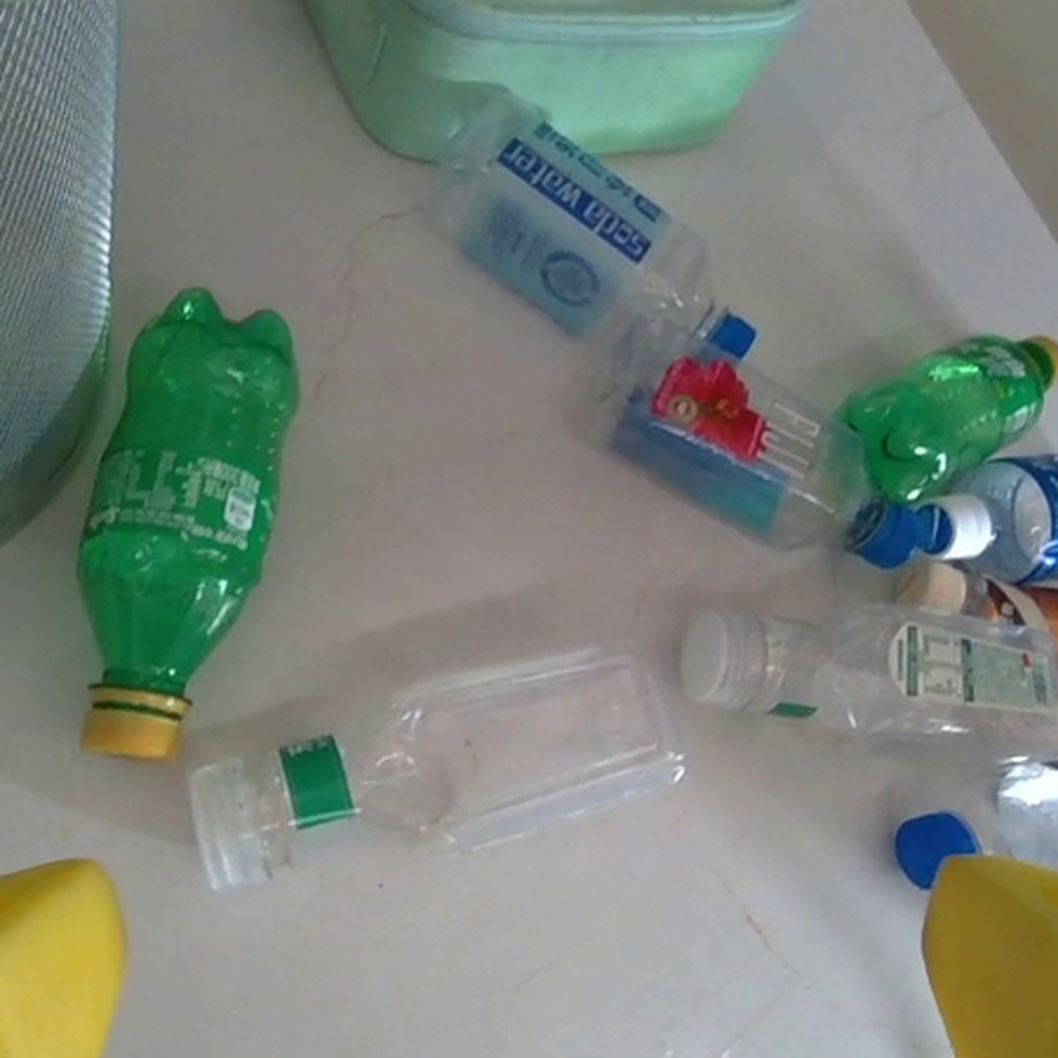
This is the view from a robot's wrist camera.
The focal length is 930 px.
Suppose the image were accidentally flipped horizontally. Would the blue cap @ 936,835 then show up to the right or left of the green bottle @ 189,471?
A) left
B) right
-> A)
For a person standing where the camera is and facing the same way, which hand, left or right, is farther from the blue cap @ 936,835?
A) left
B) right
-> A)
To tow the green bottle @ 189,471 further from the centre of the photo, which side of it should the rope be tied to, right or left?
A) left
B) right
-> A)
